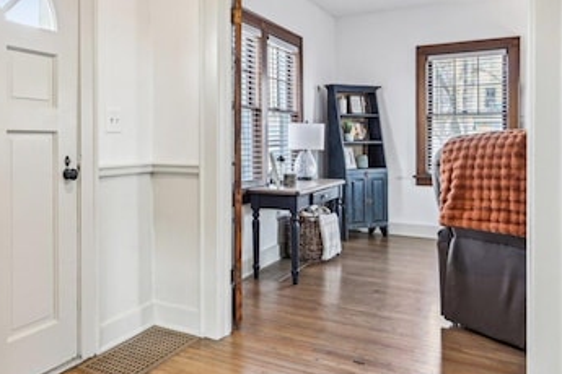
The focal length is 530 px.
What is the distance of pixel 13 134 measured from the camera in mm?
2028

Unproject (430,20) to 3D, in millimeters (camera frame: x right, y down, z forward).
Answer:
(1620, -1867, 6139)

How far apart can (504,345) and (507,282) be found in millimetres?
346

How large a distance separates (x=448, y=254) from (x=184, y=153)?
159 cm

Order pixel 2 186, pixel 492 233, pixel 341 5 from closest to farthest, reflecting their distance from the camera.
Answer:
pixel 2 186
pixel 492 233
pixel 341 5

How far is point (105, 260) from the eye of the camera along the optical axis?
2.63 m

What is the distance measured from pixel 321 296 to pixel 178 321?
1.17 m

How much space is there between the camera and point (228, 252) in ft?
9.57

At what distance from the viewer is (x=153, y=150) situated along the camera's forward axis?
290cm

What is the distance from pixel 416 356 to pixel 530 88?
1.39 m

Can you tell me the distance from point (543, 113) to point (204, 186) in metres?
1.52

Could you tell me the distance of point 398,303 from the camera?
12.2ft

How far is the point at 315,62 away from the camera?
5.83 metres

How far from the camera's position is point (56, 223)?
2.28 metres

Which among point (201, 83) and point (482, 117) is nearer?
point (201, 83)

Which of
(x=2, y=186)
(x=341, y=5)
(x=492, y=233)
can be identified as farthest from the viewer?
(x=341, y=5)

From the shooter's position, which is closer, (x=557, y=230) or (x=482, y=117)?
(x=557, y=230)

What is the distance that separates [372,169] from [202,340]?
3712 millimetres

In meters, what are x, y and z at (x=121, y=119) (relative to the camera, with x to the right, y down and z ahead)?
(-0.84, -0.35, 2.69)

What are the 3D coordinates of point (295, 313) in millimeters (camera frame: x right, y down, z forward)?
(66, 759, 3398)

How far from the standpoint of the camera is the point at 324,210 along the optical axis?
5094 millimetres

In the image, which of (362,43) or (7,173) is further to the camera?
(362,43)

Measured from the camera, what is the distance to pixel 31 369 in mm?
2206
